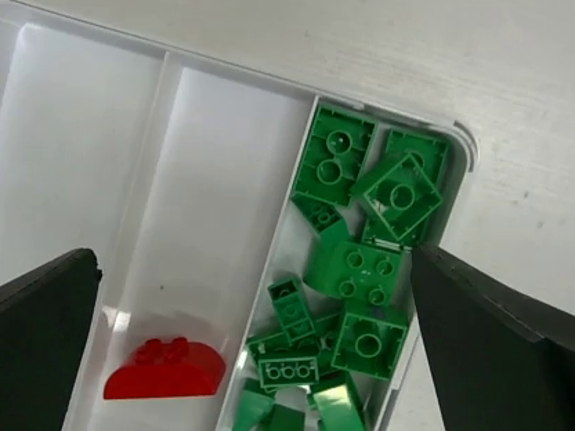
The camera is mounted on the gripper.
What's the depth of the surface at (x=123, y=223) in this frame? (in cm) 32 cm
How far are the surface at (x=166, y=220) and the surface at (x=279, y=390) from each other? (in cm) 12 cm
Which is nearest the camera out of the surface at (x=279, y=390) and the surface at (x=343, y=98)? the surface at (x=343, y=98)
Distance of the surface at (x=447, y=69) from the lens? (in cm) 31 cm
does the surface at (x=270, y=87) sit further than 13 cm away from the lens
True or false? true
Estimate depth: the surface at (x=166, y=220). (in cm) 32 cm
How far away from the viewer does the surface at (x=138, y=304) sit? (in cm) 33 cm
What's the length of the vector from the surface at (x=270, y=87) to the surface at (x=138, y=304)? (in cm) 15 cm
